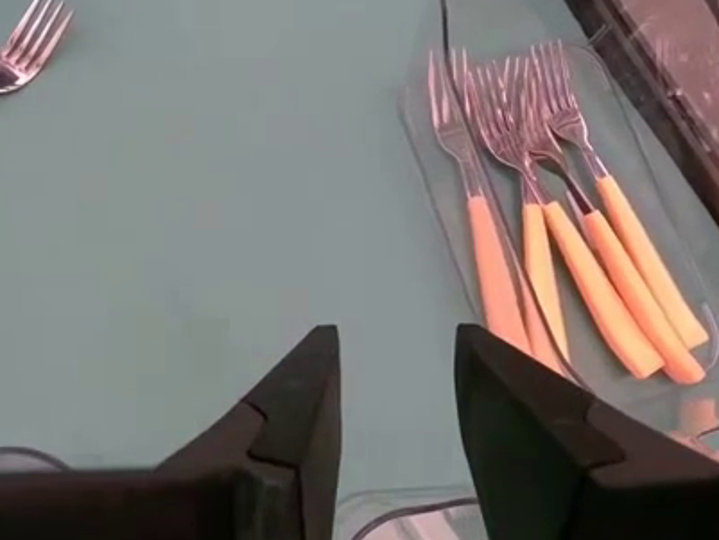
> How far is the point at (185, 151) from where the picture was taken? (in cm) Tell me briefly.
Roughly 32.1 centimetres from the viewpoint.
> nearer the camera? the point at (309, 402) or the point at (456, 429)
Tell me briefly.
The point at (309, 402) is closest.
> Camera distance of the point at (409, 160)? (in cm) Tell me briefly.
The camera is 34.8 centimetres from the point at (409, 160).
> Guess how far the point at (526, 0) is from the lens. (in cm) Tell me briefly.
Roughly 39.4 centimetres from the viewpoint.
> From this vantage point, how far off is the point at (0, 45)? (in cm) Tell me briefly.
It's 31.3 centimetres away.
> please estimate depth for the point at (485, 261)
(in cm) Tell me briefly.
About 33.4 centimetres.
